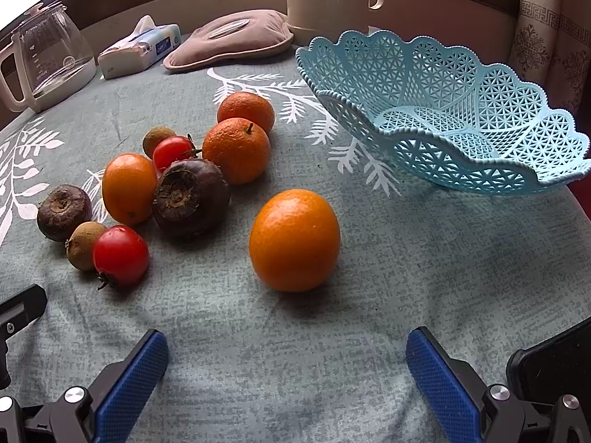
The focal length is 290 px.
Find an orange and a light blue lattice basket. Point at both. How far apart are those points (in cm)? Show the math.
Orange: at (294, 246), depth ≈ 10.7 cm
Light blue lattice basket: at (455, 121), depth ≈ 20.3 cm
Difference across the image ≈ 18.1 cm
Depth difference = 20.3 − 10.7 = 9.6 cm
Distance = √(difference across the image² + depth difference²) = √(18.1² + 9.6²) = 20.5 cm
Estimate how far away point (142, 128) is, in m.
0.228
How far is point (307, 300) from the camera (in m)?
0.122
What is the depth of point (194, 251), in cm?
14.3
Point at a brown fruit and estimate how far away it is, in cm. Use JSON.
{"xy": [156, 134], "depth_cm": 17.7}
